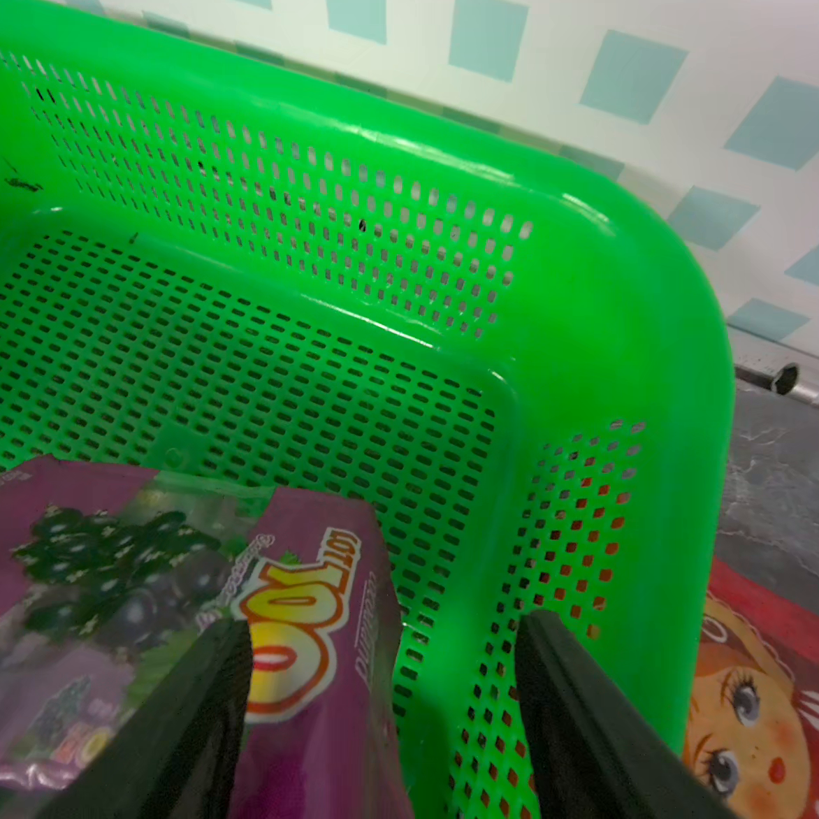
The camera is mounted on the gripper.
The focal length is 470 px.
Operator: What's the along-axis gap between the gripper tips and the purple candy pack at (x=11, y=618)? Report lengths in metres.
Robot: Approximately 0.013 m.
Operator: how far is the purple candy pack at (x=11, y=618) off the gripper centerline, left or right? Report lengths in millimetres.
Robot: Something like 88 mm to the left.
